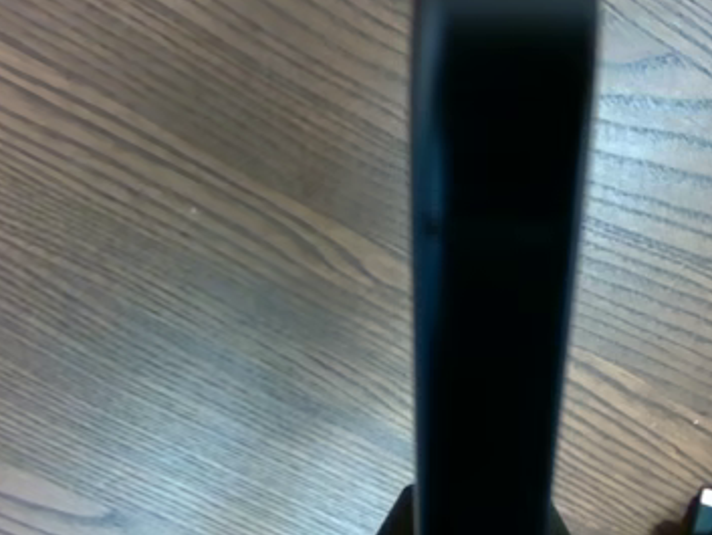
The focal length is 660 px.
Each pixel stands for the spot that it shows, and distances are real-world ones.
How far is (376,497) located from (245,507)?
58mm

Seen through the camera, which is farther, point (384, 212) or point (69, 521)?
point (69, 521)

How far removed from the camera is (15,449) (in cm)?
30.0

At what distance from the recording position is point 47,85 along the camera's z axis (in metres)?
0.264

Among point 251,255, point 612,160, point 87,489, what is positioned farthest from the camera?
point 87,489

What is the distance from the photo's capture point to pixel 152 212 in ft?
0.890

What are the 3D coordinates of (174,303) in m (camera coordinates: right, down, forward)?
(-0.072, 0.015, 0.279)

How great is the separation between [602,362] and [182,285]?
0.178 m

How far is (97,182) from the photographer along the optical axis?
0.270 meters

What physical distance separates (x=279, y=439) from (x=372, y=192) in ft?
0.375

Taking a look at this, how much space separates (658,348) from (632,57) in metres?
0.121

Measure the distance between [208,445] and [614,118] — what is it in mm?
217

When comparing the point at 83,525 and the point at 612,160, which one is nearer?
the point at 612,160

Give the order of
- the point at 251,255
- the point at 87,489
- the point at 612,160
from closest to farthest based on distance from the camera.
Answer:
the point at 612,160 < the point at 251,255 < the point at 87,489

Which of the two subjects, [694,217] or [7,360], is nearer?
[694,217]

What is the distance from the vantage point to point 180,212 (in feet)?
0.887

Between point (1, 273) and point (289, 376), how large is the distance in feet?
0.393

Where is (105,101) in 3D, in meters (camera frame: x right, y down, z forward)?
(-0.092, -0.062, 0.263)

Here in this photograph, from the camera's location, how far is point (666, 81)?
0.241 metres

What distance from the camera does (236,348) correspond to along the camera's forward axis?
28.1cm

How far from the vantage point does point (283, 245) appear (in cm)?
27.0

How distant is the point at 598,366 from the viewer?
27.0 centimetres

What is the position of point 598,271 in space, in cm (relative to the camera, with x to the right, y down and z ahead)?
(10.0, 0.2, 26.1)
